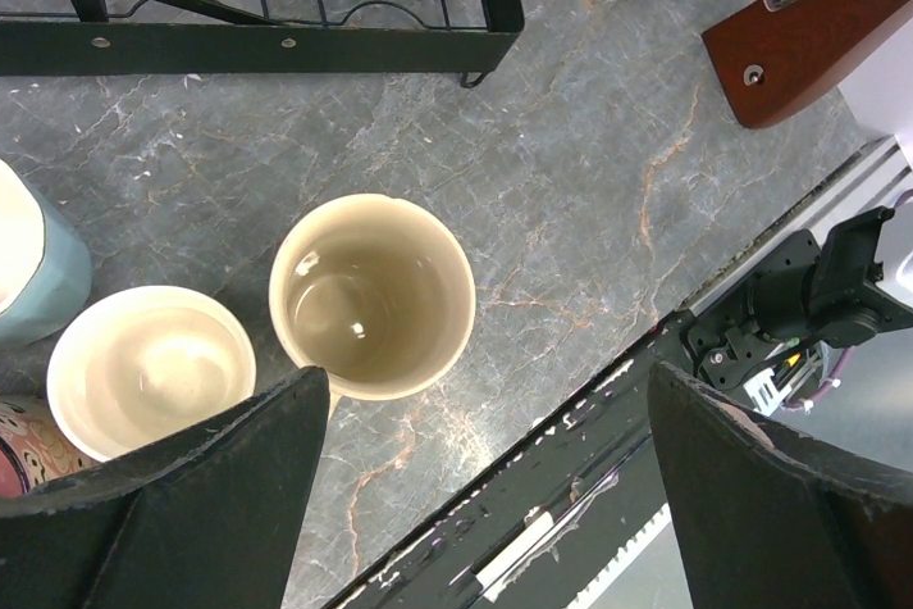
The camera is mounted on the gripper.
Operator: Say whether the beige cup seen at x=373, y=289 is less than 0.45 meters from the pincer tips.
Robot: Yes
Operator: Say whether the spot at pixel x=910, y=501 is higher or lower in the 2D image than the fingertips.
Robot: Lower
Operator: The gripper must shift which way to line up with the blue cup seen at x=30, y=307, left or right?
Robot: left
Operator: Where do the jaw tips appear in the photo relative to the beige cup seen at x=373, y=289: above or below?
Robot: Below
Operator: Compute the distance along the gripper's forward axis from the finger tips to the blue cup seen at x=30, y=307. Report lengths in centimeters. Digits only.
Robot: 7.0
